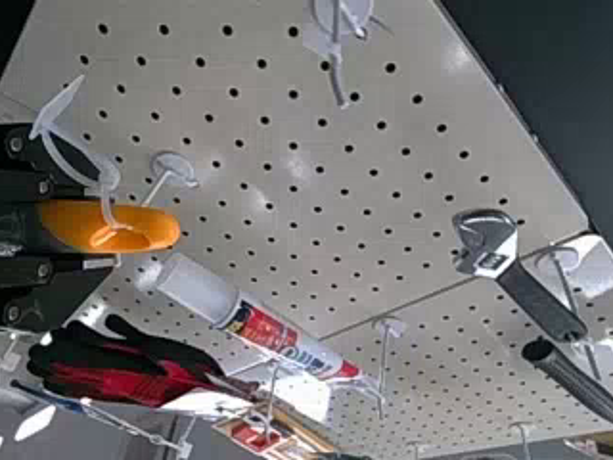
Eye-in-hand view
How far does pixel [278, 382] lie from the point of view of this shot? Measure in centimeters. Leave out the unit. 59.4
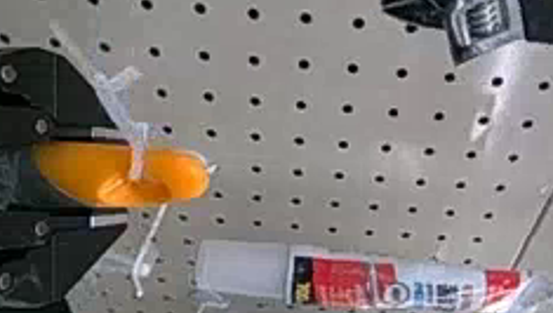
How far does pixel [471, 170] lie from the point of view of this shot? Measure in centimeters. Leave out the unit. 34.2
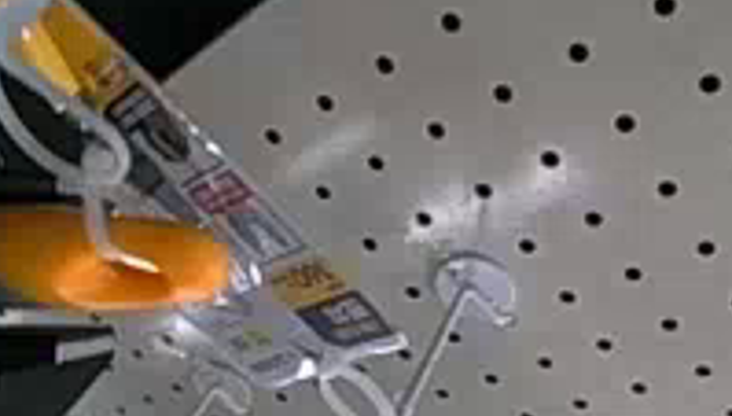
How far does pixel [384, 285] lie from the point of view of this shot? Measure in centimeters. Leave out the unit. 33.9
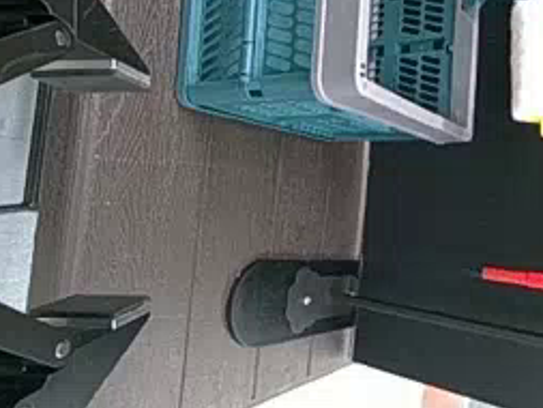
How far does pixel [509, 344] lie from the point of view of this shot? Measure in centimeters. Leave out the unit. 41.1
